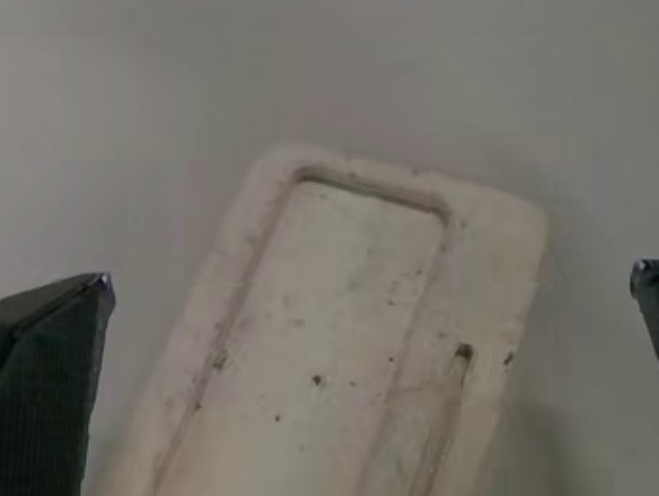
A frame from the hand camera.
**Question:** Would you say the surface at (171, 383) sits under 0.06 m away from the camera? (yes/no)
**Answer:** No

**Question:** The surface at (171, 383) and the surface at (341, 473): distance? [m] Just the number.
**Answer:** 0.033

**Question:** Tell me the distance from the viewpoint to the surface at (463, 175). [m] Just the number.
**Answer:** 0.146

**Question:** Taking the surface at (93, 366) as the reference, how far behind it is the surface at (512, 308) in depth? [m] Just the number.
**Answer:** 0.041

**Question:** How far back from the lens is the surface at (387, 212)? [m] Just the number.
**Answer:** 0.143

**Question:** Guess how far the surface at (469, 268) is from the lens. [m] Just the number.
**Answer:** 0.137

